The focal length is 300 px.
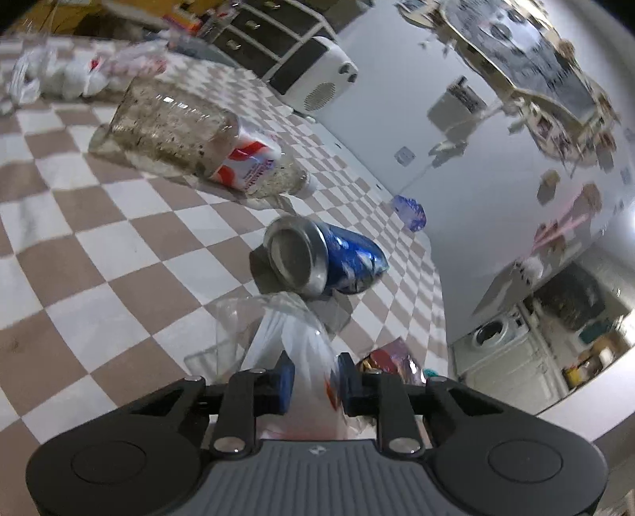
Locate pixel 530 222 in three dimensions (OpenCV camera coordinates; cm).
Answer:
(73.8, -23.6, 81.0)

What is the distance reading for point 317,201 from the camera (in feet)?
1.33

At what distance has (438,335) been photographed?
0.42 m

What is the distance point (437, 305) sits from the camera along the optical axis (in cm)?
51.0

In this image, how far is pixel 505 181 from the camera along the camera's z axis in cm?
79.5

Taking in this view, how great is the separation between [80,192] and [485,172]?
1.03 metres

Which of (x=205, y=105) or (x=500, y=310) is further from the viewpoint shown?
(x=500, y=310)

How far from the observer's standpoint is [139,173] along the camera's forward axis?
0.19 metres

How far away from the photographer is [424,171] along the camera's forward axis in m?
0.89

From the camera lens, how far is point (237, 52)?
0.68 m

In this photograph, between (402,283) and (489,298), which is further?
(489,298)

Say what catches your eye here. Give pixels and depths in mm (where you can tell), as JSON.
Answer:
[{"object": "dented blue can", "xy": [326, 260], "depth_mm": 201}, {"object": "clear crinkled plastic bag", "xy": [294, 341]}]

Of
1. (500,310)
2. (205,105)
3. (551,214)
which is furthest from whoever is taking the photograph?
(500,310)

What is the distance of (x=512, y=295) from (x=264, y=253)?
1.04 m

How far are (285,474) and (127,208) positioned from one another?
0.619 ft

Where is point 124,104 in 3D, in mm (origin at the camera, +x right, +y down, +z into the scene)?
(-144, -140, 154)

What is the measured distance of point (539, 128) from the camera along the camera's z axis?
0.67 metres

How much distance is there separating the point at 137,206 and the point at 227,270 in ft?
0.27
